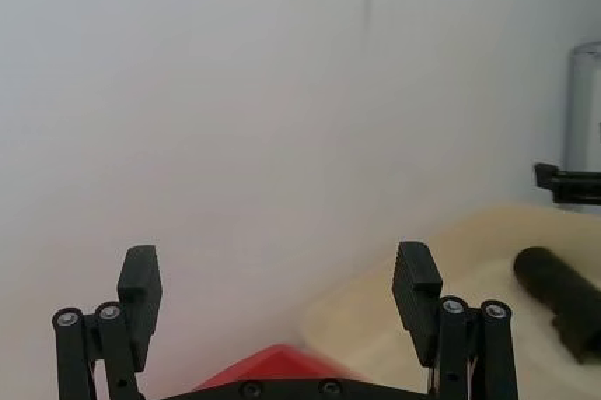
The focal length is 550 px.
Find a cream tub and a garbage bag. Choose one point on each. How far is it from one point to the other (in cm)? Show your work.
Cream tub: at (471, 245), depth ≈ 70.4 cm
Garbage bag: at (580, 306), depth ≈ 54.7 cm
Difference in the image plane ≈ 7.3 cm
Depth difference = 70.4 - 54.7 = 15.7 cm
Total distance = √(difference in the image plane² + depth difference²) = √(7.3² + 15.7²) = 17.3 cm
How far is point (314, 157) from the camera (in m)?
0.538
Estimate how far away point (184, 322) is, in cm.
47.4
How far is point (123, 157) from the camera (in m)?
0.404
